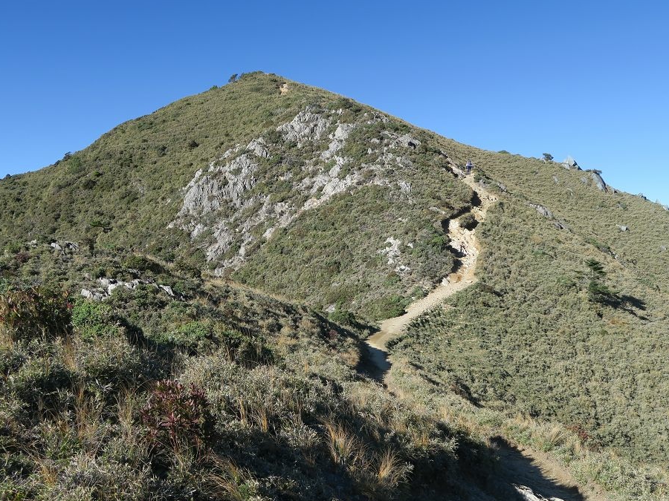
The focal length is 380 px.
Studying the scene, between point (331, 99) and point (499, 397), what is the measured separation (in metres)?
53.5

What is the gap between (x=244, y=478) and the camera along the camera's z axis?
4.49m

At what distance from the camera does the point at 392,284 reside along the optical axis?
30.6 m

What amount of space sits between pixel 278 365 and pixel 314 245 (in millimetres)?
27962

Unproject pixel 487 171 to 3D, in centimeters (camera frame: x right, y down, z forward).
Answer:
(2152, -1119, 5539)

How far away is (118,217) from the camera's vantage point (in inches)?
2002

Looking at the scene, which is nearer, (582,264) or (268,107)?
(582,264)

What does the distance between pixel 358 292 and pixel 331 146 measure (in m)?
25.2

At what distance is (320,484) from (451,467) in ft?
13.7

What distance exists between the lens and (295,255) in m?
37.7

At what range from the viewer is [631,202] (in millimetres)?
63111

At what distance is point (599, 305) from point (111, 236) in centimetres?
5138

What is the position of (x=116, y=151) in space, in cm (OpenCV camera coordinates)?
(-3650, -1652, 6224)

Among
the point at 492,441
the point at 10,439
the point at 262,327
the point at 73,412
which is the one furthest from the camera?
the point at 262,327

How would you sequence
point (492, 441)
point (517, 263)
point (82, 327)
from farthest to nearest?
1. point (517, 263)
2. point (492, 441)
3. point (82, 327)

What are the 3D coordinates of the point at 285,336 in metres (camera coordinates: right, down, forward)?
(-2.20, 3.84, 17.02)

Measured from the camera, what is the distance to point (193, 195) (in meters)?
48.6

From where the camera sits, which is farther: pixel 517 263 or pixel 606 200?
pixel 606 200

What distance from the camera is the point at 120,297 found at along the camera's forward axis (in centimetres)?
1477

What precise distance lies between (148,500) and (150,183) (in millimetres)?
57745

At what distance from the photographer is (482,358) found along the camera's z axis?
22.1 metres

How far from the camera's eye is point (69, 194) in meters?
54.7

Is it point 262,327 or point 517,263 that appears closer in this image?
point 262,327
